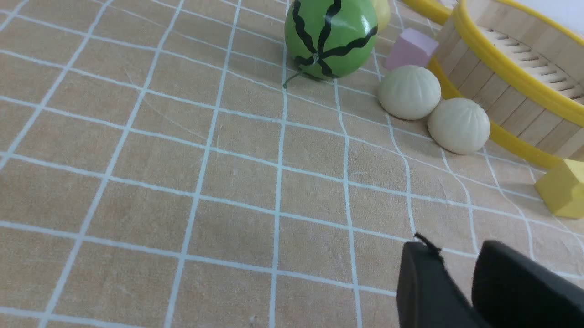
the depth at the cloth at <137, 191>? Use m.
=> 0.221m.
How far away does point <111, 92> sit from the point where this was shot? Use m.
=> Maybe 0.261m.
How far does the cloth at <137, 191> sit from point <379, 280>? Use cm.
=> Close to 14.4cm.
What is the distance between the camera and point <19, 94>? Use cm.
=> 23.6cm.
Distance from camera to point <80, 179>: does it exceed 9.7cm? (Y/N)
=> Y.
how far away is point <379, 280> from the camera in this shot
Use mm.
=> Depth: 239mm.
